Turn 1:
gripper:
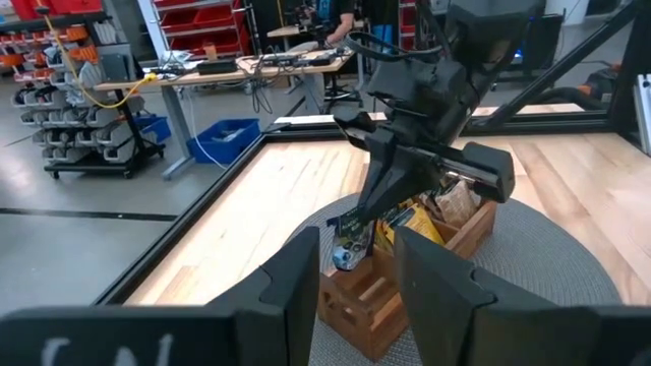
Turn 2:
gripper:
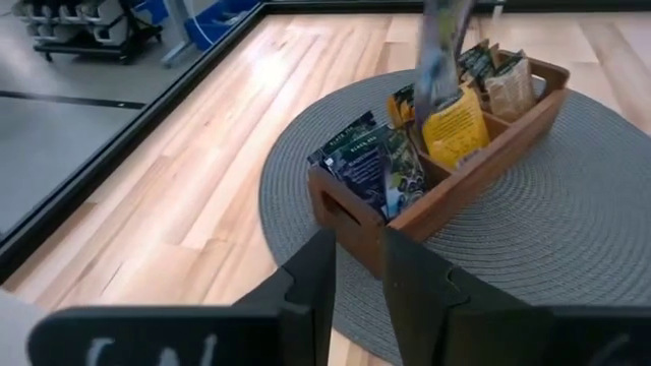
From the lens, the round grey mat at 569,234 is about 25 cm away.
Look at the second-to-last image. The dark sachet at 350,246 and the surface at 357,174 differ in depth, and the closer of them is the dark sachet at 350,246.
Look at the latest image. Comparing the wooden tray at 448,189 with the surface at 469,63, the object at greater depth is the surface at 469,63.
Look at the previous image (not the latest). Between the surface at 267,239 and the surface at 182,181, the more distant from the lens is the surface at 182,181.
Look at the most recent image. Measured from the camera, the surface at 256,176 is 33 cm away.
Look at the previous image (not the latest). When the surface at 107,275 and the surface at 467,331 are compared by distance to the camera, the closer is the surface at 467,331.
